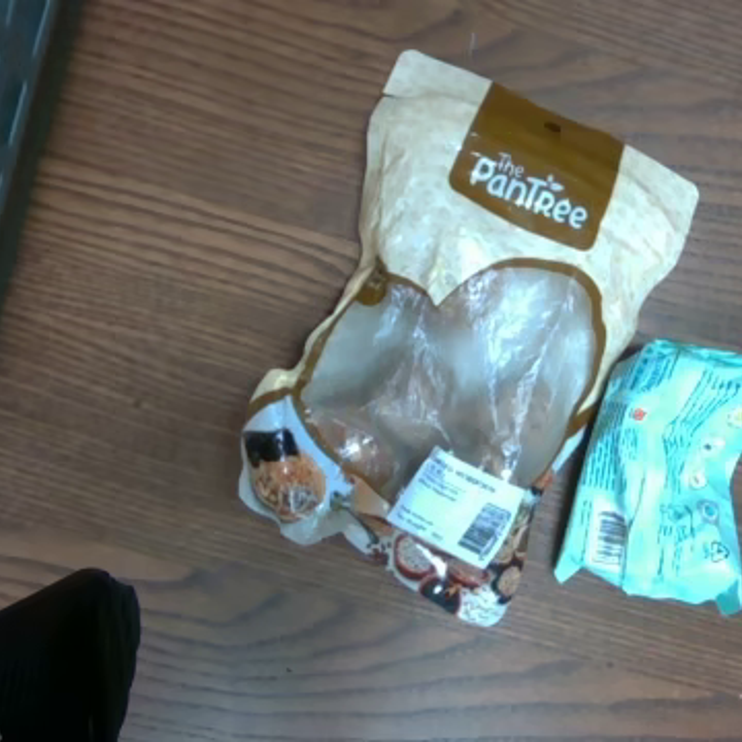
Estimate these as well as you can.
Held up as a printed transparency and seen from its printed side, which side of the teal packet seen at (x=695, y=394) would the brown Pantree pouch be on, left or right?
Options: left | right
left
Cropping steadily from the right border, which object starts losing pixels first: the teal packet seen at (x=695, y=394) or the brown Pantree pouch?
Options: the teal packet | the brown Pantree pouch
the teal packet
